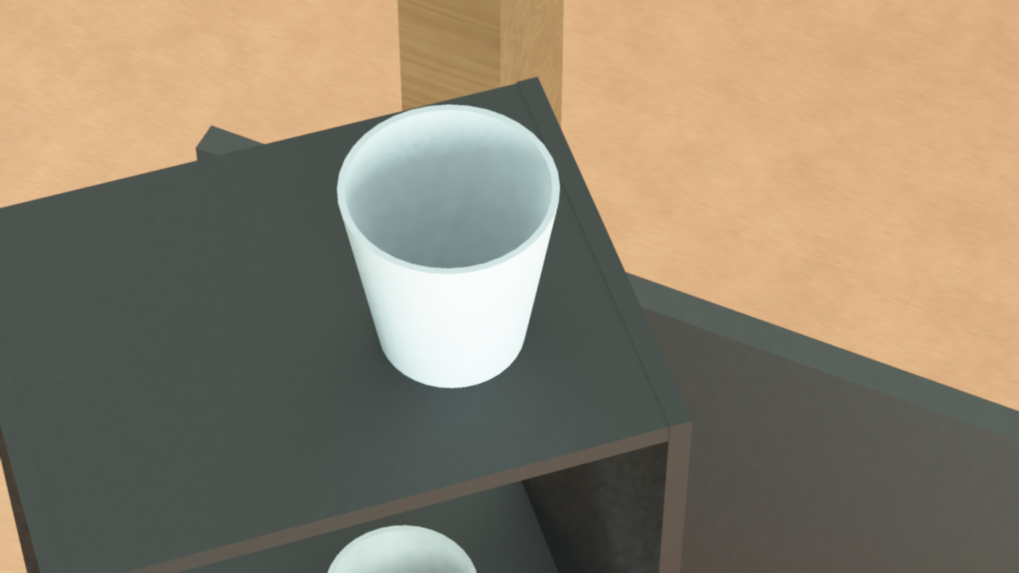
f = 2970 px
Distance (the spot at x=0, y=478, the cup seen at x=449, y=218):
169 centimeters
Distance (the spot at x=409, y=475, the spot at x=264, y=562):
36 centimeters
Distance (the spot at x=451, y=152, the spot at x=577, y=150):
190 centimeters
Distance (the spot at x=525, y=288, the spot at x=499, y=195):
6 centimeters
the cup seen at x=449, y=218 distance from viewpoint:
128 centimeters
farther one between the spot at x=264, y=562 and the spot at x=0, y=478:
the spot at x=0, y=478
